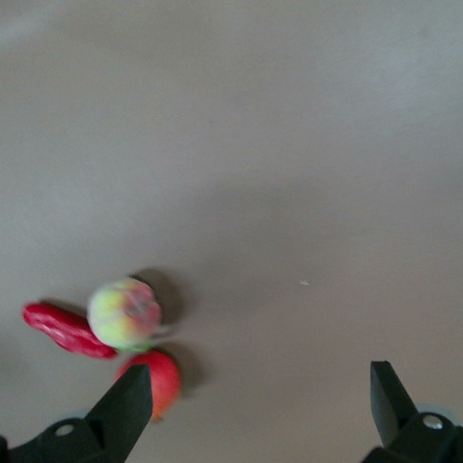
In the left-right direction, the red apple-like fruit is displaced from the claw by 13 cm left.
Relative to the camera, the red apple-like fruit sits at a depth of 45 cm.
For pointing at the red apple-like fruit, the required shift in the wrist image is down.
